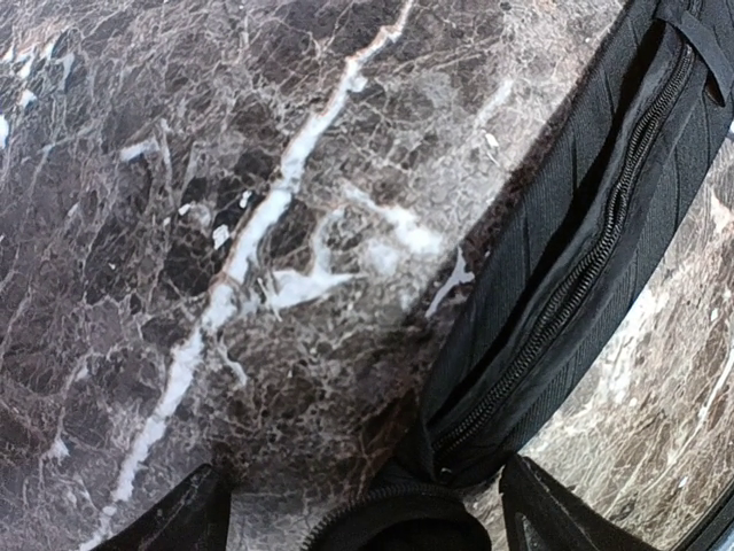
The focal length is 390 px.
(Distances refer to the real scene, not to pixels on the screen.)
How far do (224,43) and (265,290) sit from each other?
6.5 cm

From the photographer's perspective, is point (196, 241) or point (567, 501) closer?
point (567, 501)

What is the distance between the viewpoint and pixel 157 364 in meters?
0.09

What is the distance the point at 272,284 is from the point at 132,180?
45 mm

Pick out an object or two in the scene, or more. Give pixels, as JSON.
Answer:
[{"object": "tie", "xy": [574, 264]}]

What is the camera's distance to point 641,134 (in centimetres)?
9.0

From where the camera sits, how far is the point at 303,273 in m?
0.09

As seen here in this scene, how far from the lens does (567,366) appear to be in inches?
3.77

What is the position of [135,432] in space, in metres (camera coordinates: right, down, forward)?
(-0.062, 0.043, 0.093)

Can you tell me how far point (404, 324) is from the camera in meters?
0.09

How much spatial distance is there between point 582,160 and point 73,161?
138 mm

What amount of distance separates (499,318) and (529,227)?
24mm

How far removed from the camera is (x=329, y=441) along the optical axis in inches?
3.77

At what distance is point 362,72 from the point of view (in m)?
0.09

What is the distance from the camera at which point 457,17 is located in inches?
3.44

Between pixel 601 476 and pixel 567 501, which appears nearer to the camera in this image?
pixel 567 501

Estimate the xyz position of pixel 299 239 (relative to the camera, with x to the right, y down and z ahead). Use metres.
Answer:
(-0.013, -0.009, 0.091)
